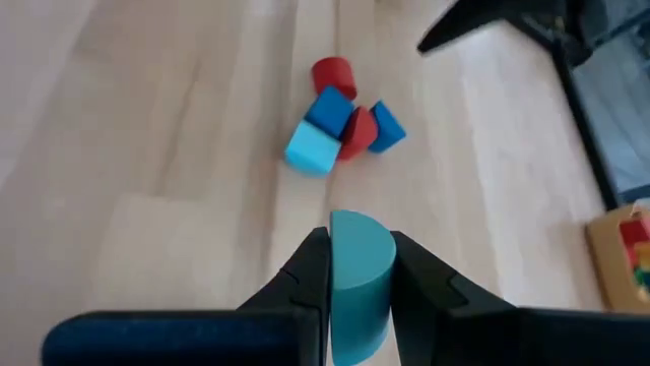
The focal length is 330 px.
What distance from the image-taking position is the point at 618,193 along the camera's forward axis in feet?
1.71

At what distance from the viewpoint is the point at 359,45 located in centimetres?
34.6

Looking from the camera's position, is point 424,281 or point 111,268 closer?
point 424,281

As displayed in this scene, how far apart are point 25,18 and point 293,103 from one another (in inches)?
6.75

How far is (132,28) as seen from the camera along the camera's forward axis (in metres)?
0.23

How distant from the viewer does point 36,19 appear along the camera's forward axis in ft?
0.64

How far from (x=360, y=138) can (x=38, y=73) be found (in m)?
0.20

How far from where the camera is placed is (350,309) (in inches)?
3.14

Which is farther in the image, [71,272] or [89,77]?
[89,77]

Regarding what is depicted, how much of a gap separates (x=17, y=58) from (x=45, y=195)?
0.08 m

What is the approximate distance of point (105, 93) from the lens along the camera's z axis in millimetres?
201

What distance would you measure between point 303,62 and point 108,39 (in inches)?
5.80

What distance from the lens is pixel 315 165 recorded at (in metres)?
0.24

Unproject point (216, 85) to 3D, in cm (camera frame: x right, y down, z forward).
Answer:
(-8.0, -7.2, 24.2)

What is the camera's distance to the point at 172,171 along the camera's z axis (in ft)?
0.67

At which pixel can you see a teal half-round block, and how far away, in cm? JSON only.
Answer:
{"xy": [362, 280], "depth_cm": 7.8}

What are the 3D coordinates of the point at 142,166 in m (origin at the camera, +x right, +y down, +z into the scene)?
(-0.109, -0.011, 0.196)
